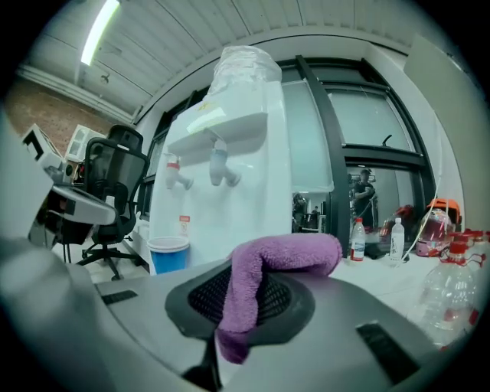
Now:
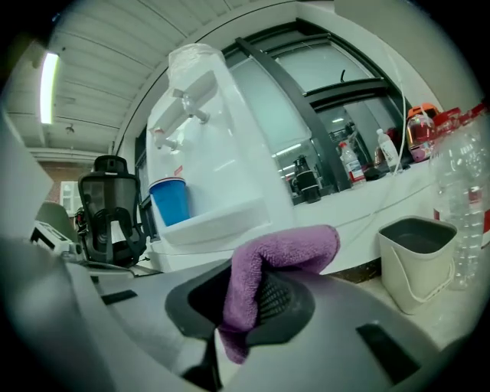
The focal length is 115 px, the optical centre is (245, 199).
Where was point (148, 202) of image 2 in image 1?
[151, 180]
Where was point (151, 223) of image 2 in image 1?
[146, 199]
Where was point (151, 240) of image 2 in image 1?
[141, 217]
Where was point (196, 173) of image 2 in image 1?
[203, 240]
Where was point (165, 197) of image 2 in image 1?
[165, 264]
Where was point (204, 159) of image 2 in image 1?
[216, 234]
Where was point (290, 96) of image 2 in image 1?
[328, 140]
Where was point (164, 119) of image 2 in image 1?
[186, 142]
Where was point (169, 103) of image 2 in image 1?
[197, 129]
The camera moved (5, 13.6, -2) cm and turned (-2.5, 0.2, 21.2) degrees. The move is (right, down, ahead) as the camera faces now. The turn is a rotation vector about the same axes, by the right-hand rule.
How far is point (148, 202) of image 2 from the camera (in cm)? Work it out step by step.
Same point in image 1: (151, 180)
Lens distortion: too large to triangulate
Depth ≈ 147.1 cm
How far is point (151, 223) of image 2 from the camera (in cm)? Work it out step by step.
Same point in image 1: (146, 199)
Lens distortion: too large to triangulate
Depth ≈ 165.6 cm
